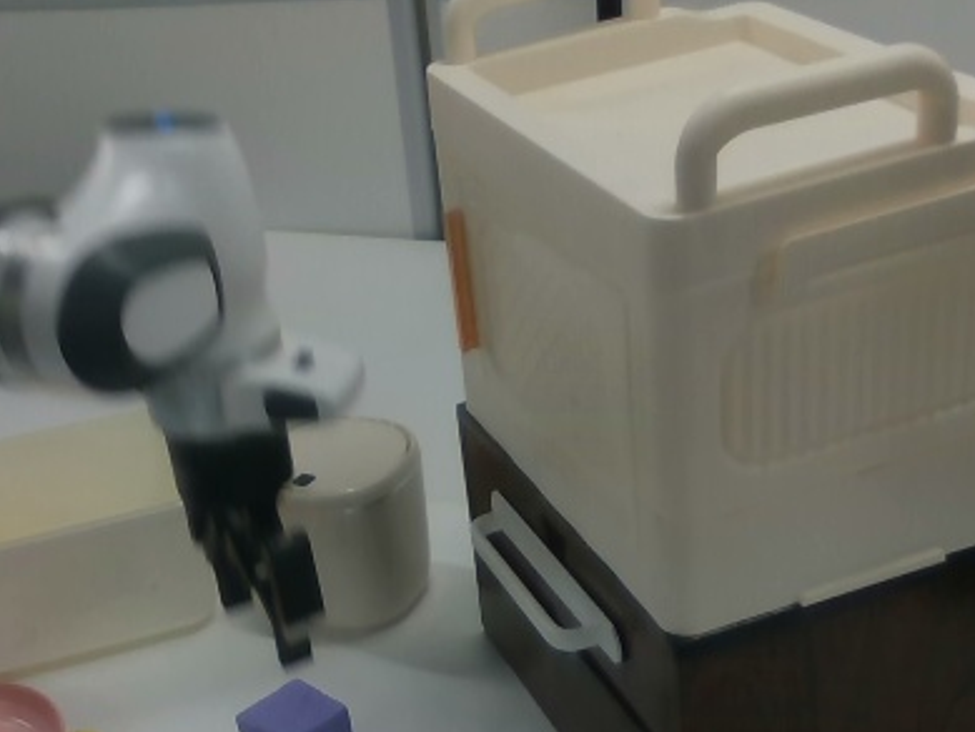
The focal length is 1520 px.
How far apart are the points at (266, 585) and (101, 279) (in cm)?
24.8
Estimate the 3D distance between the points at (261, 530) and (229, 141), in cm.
23.2
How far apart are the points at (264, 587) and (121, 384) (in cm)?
19.4
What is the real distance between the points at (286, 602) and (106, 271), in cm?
24.3
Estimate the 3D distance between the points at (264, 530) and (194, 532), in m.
0.115
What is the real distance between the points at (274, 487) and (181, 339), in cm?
14.7
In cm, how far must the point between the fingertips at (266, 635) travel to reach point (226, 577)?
5.1
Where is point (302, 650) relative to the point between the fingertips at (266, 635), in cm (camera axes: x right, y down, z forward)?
2.7, 0.7, -5.2
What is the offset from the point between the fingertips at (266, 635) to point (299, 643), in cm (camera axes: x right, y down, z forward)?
2.5, 0.3, -5.5
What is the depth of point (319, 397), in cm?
86.9
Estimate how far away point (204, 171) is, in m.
0.816
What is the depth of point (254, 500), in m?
0.921
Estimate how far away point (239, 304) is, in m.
0.861
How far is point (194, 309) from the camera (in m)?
0.806
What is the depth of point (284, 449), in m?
0.929
